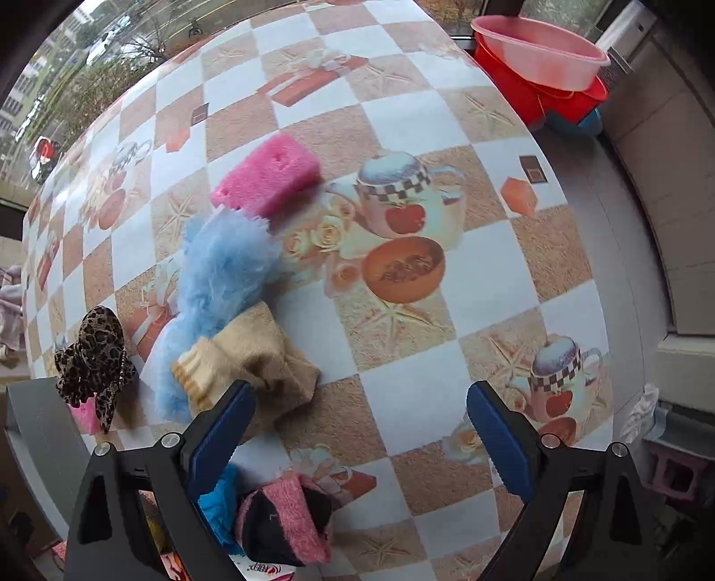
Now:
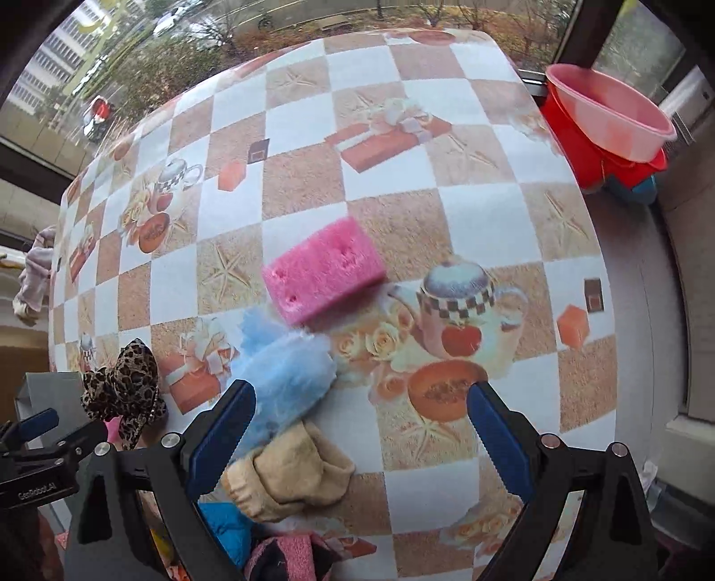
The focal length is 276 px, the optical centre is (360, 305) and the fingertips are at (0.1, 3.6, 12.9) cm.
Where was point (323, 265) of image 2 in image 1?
[261, 173]
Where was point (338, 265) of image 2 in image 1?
[275, 169]
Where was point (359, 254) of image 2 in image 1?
[292, 156]
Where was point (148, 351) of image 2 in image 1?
[111, 313]
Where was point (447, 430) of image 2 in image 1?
[414, 311]
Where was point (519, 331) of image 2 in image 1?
[462, 203]
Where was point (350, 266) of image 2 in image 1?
[285, 167]
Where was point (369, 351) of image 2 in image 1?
[317, 245]
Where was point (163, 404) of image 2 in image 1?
[132, 365]
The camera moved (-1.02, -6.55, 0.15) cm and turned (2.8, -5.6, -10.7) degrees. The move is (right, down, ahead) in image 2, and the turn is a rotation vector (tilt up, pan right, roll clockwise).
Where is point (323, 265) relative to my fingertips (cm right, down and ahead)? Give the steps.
In image 1: (261, 173)
Lens distortion: too large to triangulate
Estimated depth: about 17.2 cm
Right of the camera = (x - centre x) * depth / focal length = (323 - 360) * 17.2 / 276 = -2.3 cm
Down from the camera = (y - centre y) * depth / focal length = (265 - 305) * 17.2 / 276 = -2.5 cm
From the fingertips = (right, down, depth) - fingertips = (-2.3, -2.5, 17.2) - (0.1, 3.6, 12.9) = (-2.4, -6.1, 4.3) cm
Would closing now pinch that exact spot? no
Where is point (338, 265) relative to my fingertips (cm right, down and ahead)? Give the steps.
In image 1: (275, 169)
Lens distortion: too large to triangulate
Estimated depth: about 17.1 cm
Right of the camera = (x - centre x) * depth / focal length = (338 - 360) * 17.1 / 276 = -1.4 cm
Down from the camera = (y - centre y) * depth / focal length = (265 - 305) * 17.1 / 276 = -2.5 cm
From the fingertips = (right, down, depth) - fingertips = (-1.4, -2.5, 17.1) - (0.1, 3.6, 12.9) = (-1.5, -6.1, 4.2) cm
Would closing now pinch that exact spot? no
